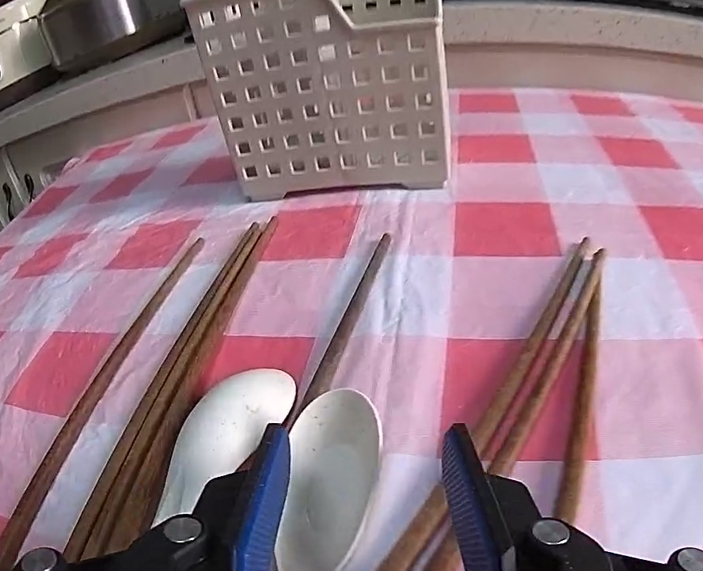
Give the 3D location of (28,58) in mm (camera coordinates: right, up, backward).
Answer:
(-683, 496, -791)

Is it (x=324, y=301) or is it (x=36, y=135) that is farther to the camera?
(x=36, y=135)

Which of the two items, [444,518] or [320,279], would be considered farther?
[320,279]

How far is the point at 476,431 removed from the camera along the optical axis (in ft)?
0.520

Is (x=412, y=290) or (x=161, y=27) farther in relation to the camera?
(x=161, y=27)

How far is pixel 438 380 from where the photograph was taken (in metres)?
0.184

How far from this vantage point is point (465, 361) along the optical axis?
0.190m

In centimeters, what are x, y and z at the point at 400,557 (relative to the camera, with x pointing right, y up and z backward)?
(1.4, -7.8, -12.5)

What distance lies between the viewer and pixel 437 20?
0.784 feet

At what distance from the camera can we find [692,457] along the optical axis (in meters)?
0.133

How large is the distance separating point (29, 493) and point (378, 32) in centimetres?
29.1

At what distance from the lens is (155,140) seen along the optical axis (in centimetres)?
54.3

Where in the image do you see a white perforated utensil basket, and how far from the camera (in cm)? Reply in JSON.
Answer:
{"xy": [329, 91], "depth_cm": 27.8}

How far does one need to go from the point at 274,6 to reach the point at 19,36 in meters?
0.911

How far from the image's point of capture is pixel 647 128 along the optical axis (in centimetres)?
36.0

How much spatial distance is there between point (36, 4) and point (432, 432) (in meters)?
1.151

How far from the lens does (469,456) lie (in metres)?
0.101

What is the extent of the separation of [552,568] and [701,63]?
552 mm
